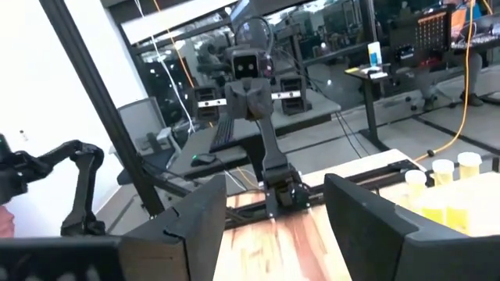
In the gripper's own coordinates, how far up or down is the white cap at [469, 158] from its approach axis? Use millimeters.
107 mm down

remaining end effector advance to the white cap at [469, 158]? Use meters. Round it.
0.26 m

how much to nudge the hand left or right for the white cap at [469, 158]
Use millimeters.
319 mm to the right

